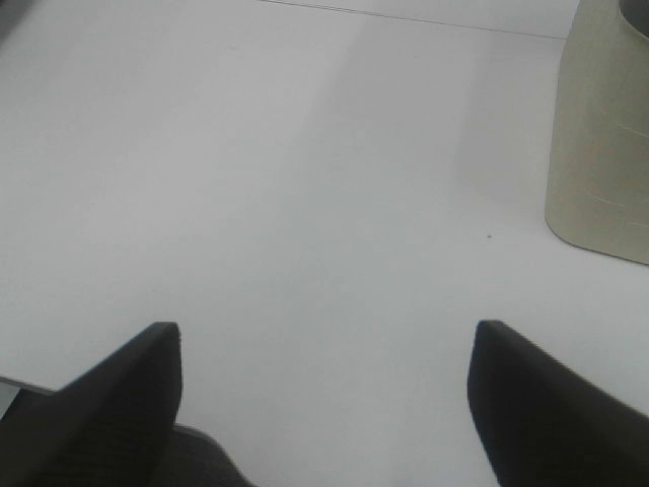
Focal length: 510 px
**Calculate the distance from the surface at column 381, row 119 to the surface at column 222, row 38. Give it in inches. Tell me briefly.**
Best guess: 9.2 inches.

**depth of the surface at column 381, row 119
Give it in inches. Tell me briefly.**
21.1 inches or so.

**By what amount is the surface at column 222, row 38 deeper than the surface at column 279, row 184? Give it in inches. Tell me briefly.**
Estimated 5.7 inches.

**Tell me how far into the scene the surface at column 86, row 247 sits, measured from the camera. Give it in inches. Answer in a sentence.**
The camera is 16.8 inches from the surface at column 86, row 247.

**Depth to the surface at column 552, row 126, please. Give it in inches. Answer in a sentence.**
That's 21.1 inches.

